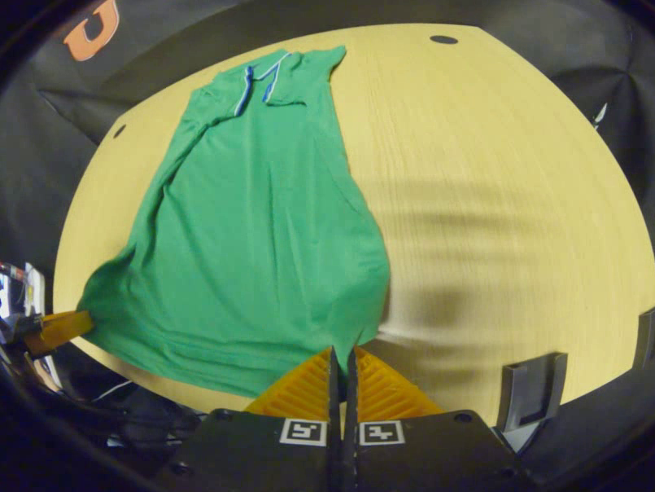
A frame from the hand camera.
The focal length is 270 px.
Q1. Could you work out the distance between the dark bracket at (528, 393) and the shirt at (255, 234)?
A: 280mm
B: 169mm
C: 102mm
A1. A

Q2. Taking 300mm as the threshold, is the point at (294, 292) beyond it from the camera?
A: No
B: Yes
A2. A

Q3. What's the z-distance of the dark bracket at (528, 393) from the camera?
A: 119mm
B: 27mm
C: 73mm
D: 45mm
A3. A

